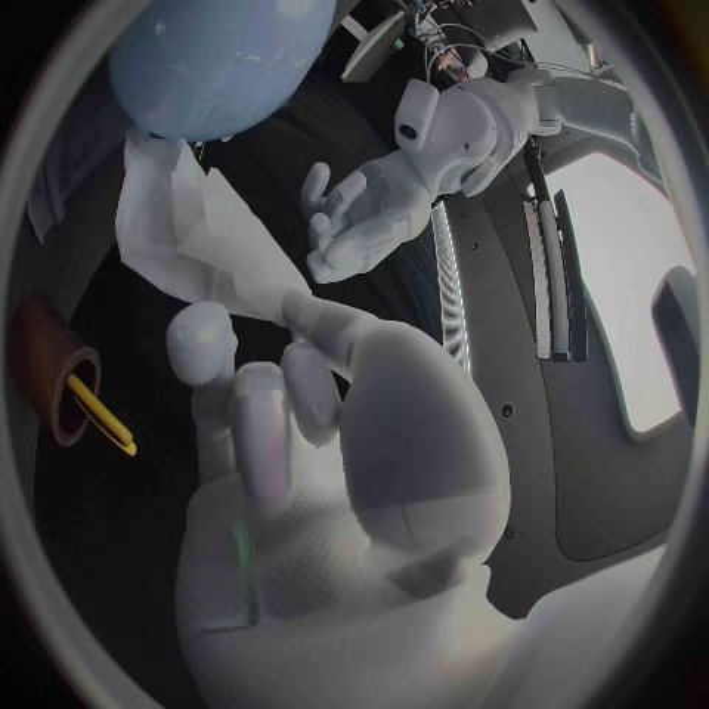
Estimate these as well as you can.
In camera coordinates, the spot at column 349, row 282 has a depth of 92.3 centimetres.
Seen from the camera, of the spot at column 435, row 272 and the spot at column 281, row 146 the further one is the spot at column 435, row 272.
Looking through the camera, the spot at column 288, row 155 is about 82.1 centimetres away.
